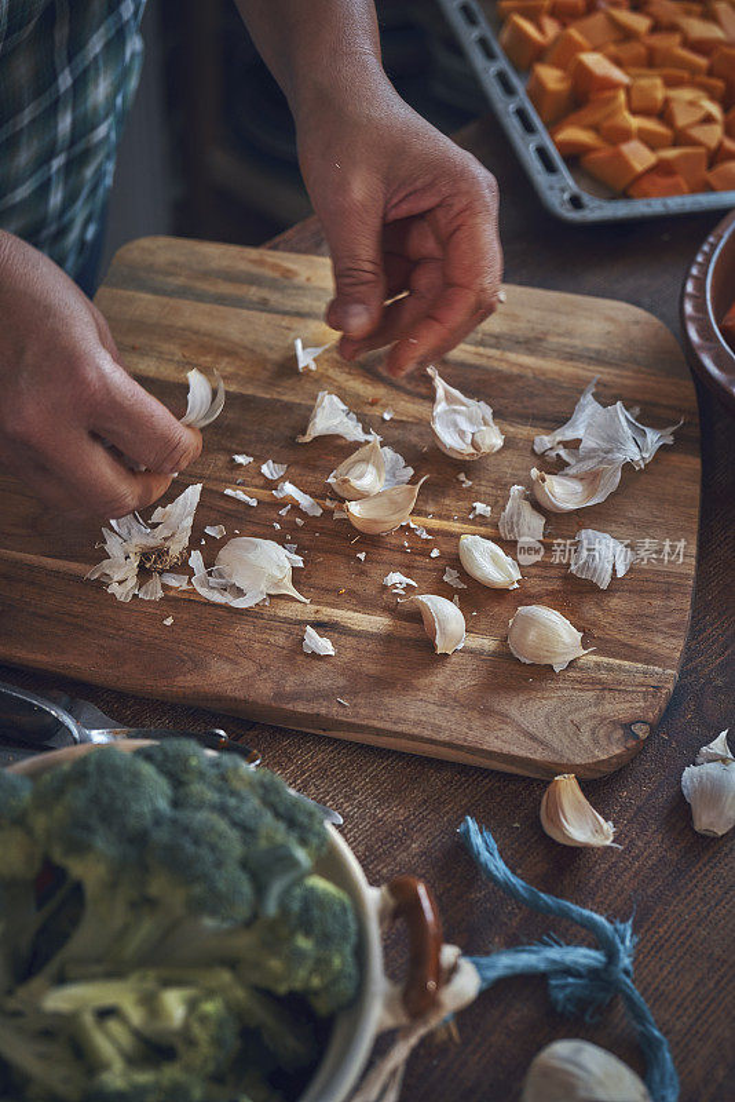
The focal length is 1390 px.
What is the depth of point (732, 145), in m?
0.661
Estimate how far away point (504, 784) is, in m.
0.473
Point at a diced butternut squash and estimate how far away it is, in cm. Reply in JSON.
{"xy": [620, 164], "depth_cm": 65.2}
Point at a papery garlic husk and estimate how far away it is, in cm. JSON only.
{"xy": [461, 423], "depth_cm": 55.8}
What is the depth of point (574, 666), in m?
0.493
